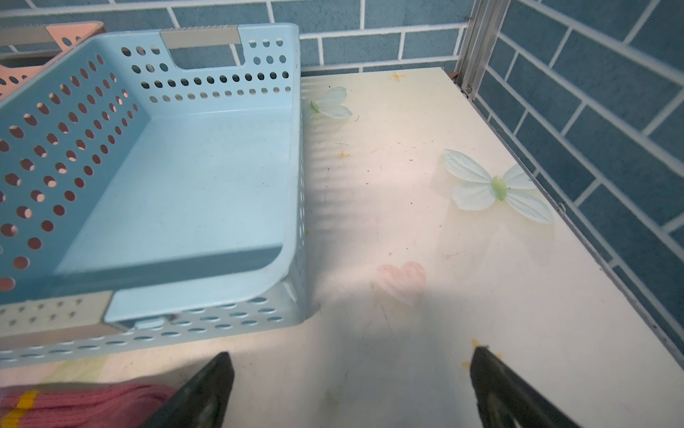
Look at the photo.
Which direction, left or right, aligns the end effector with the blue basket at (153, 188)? left
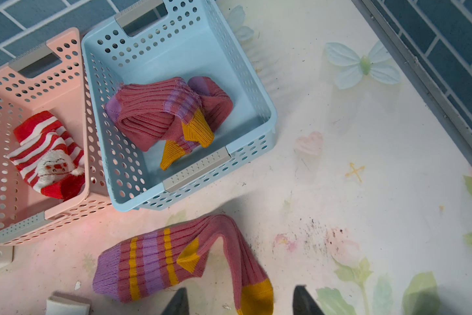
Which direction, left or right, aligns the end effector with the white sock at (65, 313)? left
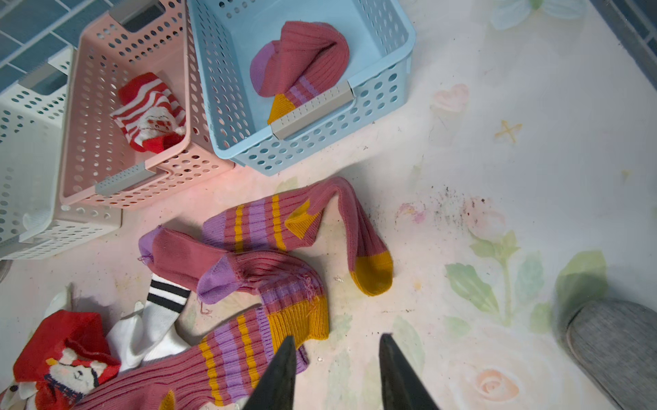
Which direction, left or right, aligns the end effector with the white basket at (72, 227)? left
